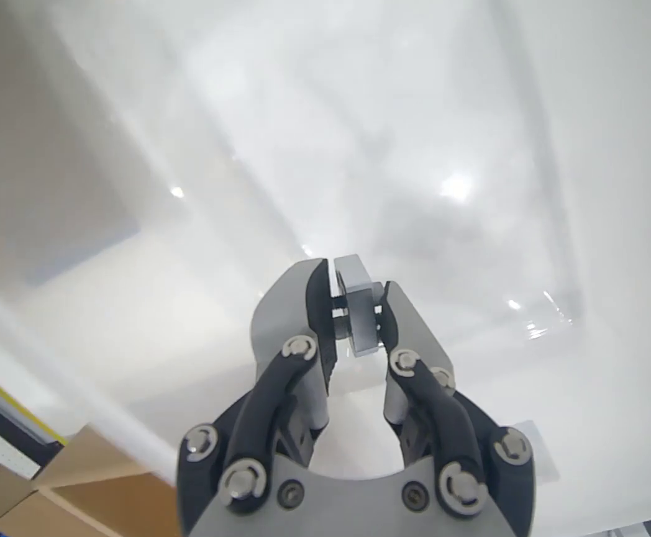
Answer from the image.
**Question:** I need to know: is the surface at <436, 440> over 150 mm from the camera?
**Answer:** nope

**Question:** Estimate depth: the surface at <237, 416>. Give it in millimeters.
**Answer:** 80

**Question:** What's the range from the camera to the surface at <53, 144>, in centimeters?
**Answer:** 15.9

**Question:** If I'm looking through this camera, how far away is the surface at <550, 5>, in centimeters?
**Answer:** 10.7

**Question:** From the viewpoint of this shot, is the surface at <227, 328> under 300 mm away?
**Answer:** yep

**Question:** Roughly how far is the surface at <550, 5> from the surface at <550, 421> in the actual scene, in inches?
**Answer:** 10.2

